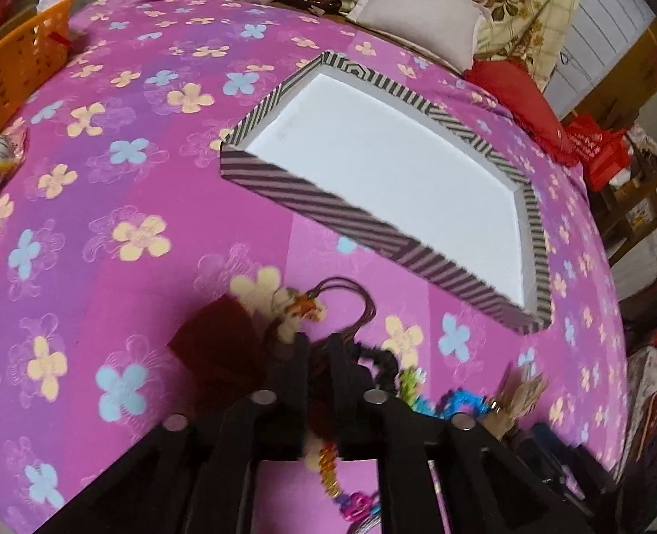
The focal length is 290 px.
- the surface at 124,159 camera distance: 18.1 cm.
- measured depth of the surface at 139,419: 12.1 cm.
- range to the surface at 291,50: 32.8 cm.
- farther from lens, the surface at 505,356 or the surface at 296,434: The surface at 505,356.
- camera-to-surface at 322,281 distance: 19.4 cm.
- range to the surface at 429,282: 22.7 cm.
- range the surface at 139,419 to the surface at 322,281: 14.9 cm.
